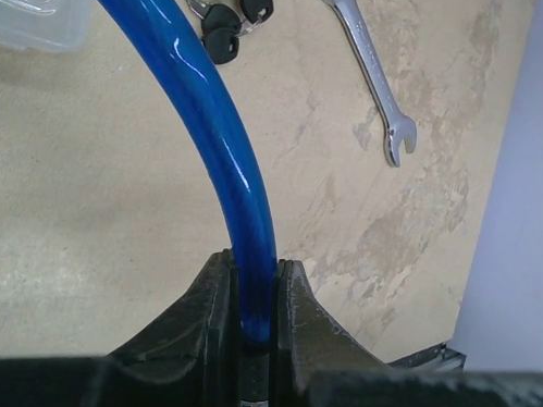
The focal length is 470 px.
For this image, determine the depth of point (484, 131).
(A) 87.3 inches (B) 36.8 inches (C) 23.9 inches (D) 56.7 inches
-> C
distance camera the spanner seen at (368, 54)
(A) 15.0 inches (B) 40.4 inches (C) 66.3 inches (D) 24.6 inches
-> A
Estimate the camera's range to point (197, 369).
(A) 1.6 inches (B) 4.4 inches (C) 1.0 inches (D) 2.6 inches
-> D
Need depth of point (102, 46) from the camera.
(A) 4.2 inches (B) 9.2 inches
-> B
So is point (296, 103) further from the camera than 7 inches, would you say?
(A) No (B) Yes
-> B
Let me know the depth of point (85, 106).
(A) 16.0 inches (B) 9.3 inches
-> B
